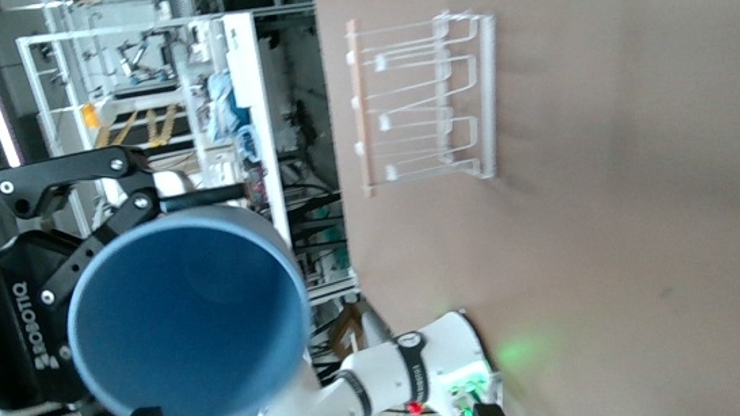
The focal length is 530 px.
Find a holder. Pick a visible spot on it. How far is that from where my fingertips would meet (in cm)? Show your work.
Where the fingertips would meet: at (318, 413), depth: about 16.4 cm
Holder: at (424, 119), depth: about 92.3 cm
Ahead = object depth - fingertip depth = 92.3 - 16.4 = 75.9 cm
Right of the fingertips: about 13.7 cm
Down from the fingertips: about -24.1 cm
Total distance = sqrt(ahead^2 + right^2 + down^2) = sqrt(75.9^2 + 13.7^2 + (-24.1)^2) = 80.8 cm
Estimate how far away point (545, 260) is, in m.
0.716
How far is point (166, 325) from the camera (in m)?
0.221
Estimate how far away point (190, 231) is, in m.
0.237
